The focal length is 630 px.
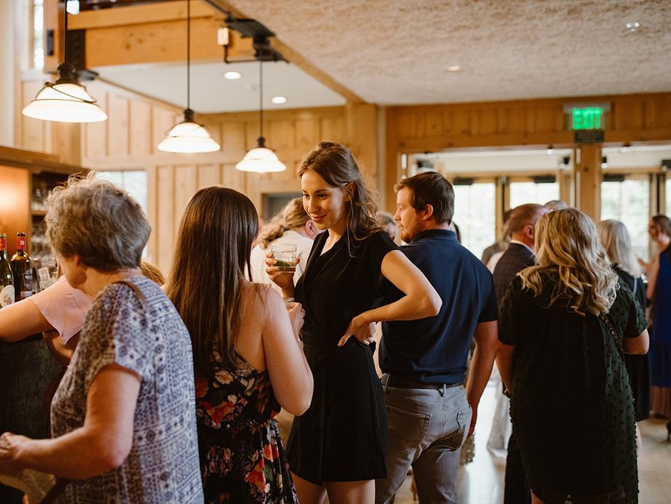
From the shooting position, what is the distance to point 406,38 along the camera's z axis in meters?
4.72

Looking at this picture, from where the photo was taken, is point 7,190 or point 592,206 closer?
point 7,190

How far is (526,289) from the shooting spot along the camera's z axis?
2.51 metres

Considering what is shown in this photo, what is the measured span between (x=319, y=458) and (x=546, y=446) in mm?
992

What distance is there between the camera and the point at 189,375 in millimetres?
1341

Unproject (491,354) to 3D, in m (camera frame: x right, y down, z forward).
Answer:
(0.63, 0.41, 2.57)

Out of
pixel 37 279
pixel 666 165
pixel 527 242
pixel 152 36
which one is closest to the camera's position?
pixel 37 279

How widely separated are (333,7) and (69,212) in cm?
324

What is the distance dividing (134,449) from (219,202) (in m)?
0.60

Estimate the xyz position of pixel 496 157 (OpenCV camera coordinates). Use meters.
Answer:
(3.26, -1.92, 12.91)

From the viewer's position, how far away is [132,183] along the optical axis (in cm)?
937

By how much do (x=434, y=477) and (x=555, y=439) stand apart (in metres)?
0.50

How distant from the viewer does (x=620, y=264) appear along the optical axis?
4.05 metres

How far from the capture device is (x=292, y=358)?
1.53 m

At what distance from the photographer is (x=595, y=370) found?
2.41m

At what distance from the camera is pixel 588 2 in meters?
4.00

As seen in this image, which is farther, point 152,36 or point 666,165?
point 666,165

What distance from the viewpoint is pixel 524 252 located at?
11.9 feet

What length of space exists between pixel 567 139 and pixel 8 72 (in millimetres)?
6740

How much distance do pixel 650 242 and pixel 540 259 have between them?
10.5 meters

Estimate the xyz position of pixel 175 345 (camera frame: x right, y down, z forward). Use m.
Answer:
(-0.32, 0.19, 1.28)

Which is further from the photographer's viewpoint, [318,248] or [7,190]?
[7,190]

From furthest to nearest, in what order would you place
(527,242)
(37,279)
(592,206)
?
(592,206), (527,242), (37,279)
